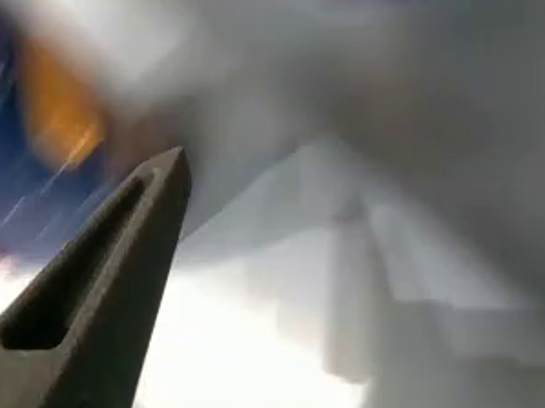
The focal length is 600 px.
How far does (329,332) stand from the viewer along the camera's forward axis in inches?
8.90

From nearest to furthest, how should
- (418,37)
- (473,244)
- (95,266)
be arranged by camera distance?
(95,266) < (473,244) < (418,37)

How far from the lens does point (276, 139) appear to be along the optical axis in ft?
0.851

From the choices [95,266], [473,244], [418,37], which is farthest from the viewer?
[418,37]

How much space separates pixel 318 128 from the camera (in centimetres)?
25.7

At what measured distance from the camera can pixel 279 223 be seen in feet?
0.806

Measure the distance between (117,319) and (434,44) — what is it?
211 mm

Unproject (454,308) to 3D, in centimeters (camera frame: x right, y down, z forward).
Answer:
(6.9, 4.0, 21.8)

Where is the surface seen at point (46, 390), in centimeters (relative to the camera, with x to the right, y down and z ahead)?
(-2.5, 2.1, 7.4)

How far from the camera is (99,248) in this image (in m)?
0.098

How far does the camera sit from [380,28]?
26.7cm

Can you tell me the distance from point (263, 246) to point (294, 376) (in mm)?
52

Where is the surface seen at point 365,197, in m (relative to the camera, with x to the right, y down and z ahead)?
(0.039, -0.003, 0.241)

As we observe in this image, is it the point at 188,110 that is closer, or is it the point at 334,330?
the point at 334,330

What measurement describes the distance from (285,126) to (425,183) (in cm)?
6.6

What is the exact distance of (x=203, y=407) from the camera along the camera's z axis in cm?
23.5

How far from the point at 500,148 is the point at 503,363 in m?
0.087

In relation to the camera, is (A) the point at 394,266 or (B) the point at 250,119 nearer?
(A) the point at 394,266

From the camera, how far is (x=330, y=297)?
230 millimetres

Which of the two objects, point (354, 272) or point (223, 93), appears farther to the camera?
point (223, 93)

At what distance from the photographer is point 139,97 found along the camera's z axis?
28.3 centimetres

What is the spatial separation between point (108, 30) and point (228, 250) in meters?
0.132
